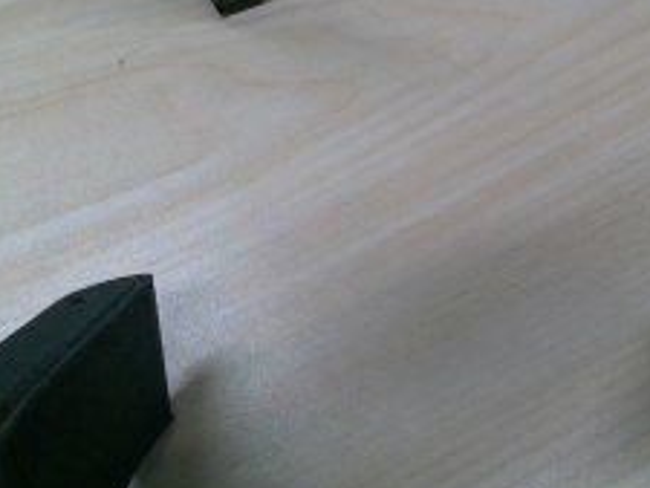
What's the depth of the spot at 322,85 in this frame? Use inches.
5.2

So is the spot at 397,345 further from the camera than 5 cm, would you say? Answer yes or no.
yes

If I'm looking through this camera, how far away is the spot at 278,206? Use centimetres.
11.9

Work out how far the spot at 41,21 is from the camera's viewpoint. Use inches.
5.8

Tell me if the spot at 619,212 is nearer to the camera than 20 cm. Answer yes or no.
yes

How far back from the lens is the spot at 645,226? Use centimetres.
10.9

